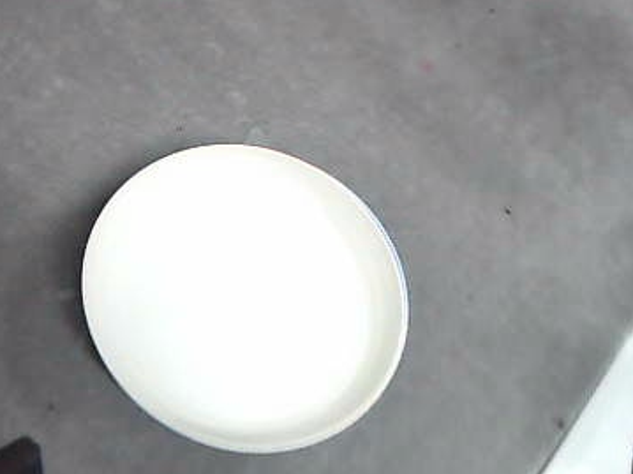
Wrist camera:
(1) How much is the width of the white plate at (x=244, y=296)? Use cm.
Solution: Best guess: 20 centimeters.
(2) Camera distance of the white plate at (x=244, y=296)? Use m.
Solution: 0.51 meters.
